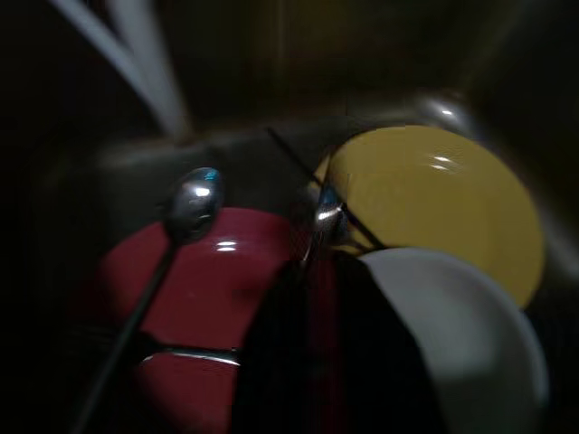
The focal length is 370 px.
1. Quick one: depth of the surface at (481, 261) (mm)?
285
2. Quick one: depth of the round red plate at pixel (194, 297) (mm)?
252
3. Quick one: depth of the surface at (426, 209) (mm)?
311
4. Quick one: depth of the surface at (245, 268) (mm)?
266
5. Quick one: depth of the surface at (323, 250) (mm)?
108
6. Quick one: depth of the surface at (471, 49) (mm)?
376
